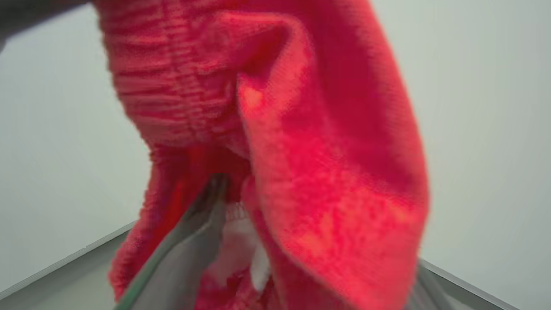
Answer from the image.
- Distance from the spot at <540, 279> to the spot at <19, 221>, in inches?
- 37.5 inches.
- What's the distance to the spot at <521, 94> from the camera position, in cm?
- 44.7 centimetres.
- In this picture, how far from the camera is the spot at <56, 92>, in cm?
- 46.6 centimetres.
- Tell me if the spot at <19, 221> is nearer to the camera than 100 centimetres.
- Yes.
